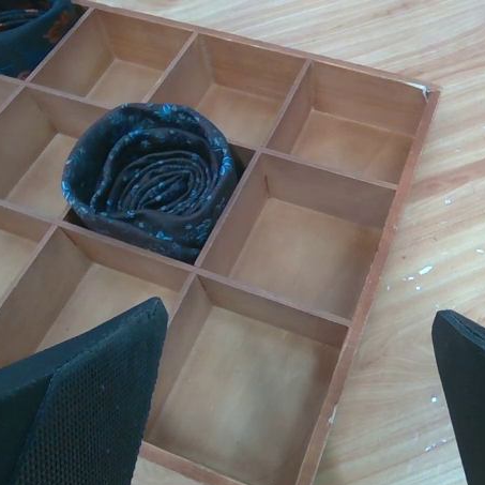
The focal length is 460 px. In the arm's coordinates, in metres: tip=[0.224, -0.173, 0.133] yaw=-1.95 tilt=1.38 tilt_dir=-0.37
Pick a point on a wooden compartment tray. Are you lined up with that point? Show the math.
Wooden compartment tray: pixel (376, 269)
Going straight down, the gripper lands at: (306, 398)
Gap right in the picture ~ 0.035 m
Gap up in the picture ~ 0.055 m
Picture right, in the arm's axes = (cos(yaw), sin(yaw)) = (cos(-1.95), sin(-1.95)) = (-0.370, -0.929)
Picture up, in the arm's axes = (-sin(yaw), cos(yaw)) = (0.929, -0.370)
Move = gap right * picture right + gap up * picture up = 0.035 * (-0.370, -0.929) + 0.055 * (0.929, -0.370) = (0.038, -0.053) m
Target = tip + move = (0.224, -0.173) + (0.038, -0.053) = (0.262, -0.226) m
Distance to move = sqrt(0.038**2 + (-0.053)**2) = 0.065 m
Lined up (within 0.02 m)? 0.065 >= 0.02, so no
